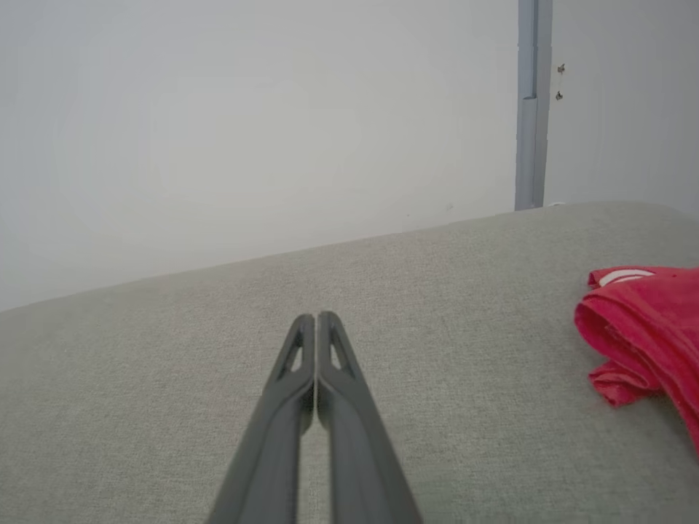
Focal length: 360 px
How much distance separates the camera from the garment? It may not be in the frame, in which case answer "N/A".
189 millimeters.

Is there a post in view? (yes/no)
Yes.

Compute the depth of point (60, 21) in camera coordinates.
451 millimeters.

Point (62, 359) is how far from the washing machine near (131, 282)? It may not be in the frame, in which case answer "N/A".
N/A

